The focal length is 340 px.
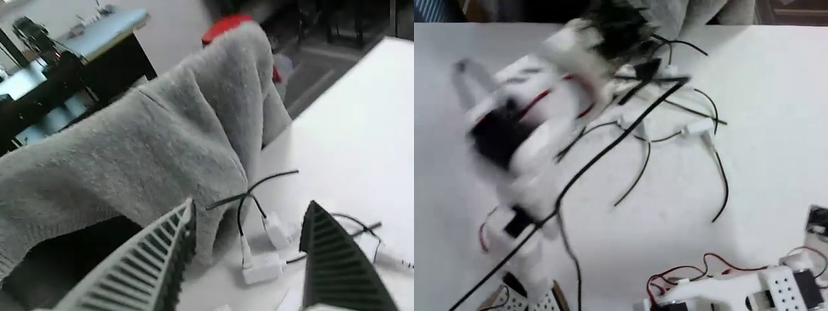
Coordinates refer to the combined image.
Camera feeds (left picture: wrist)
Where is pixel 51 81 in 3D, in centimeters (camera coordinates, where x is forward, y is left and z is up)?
(124.7, 57.3, 27.3)

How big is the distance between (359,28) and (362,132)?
5.235 ft

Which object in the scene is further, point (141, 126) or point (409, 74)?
point (409, 74)

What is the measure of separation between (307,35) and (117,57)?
121.1 cm

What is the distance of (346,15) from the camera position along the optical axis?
6.508 ft

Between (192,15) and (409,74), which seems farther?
(192,15)

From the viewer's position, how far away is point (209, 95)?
421 millimetres

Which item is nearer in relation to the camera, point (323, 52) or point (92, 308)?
point (92, 308)

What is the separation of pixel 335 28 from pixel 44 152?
1987 millimetres

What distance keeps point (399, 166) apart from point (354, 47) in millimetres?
1553

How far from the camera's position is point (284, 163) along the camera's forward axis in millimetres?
538

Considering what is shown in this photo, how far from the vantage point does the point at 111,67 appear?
1.423 m

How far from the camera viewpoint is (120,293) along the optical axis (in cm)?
8.9

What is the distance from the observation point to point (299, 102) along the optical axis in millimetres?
1669

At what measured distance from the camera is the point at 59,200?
416 mm

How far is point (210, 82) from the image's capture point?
0.417 metres

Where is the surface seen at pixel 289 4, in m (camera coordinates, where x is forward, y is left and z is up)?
(2.319, -0.572, 1.048)

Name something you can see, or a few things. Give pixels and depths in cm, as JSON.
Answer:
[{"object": "table", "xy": [395, 122], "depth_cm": 51.8}, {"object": "grey cloth", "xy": [150, 144], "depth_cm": 38.8}, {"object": "white plugs", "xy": [261, 269], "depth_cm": 42.5}]
